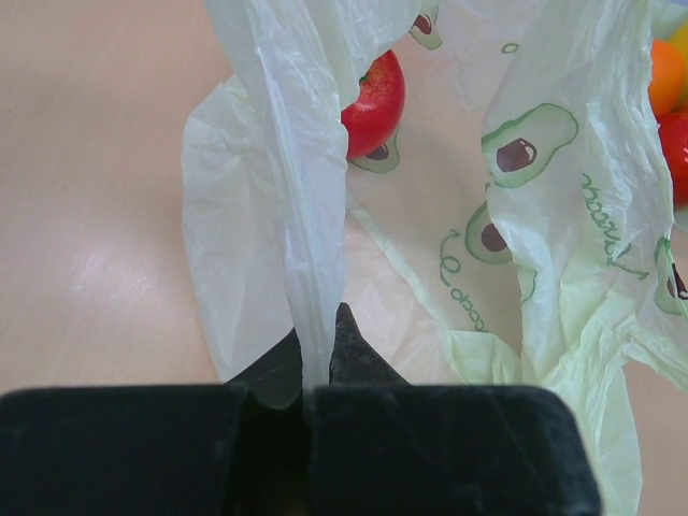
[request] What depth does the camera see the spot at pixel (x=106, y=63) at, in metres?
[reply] 0.264 m
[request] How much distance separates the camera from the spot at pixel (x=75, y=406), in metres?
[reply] 0.034 m
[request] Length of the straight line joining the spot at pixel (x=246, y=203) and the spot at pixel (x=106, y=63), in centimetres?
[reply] 12.4 cm
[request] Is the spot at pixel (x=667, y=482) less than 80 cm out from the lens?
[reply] Yes
